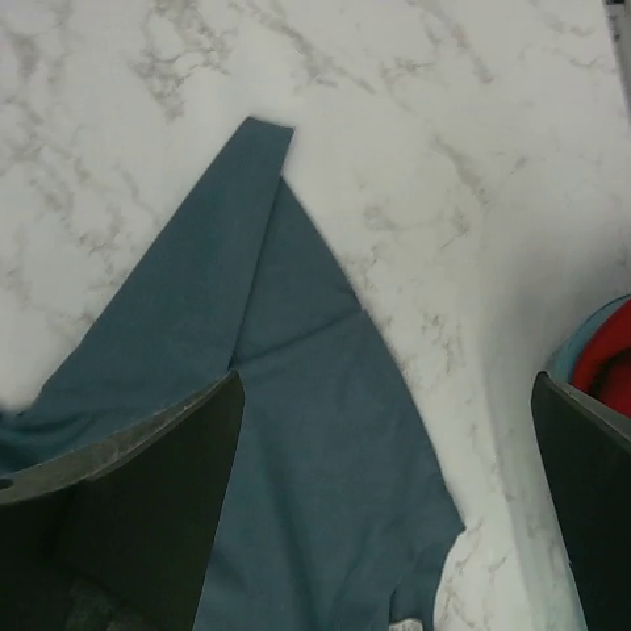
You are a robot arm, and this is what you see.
- Would moving the gripper 7.6 cm in its pointing direction leave it still before the blue-grey cloth seen at (339, 525)? Reply YES or NO.
- NO
- how much to nudge the hand left or right for the blue-grey cloth seen at (339, 525)
In centimeters, please.
- 3.4 cm left
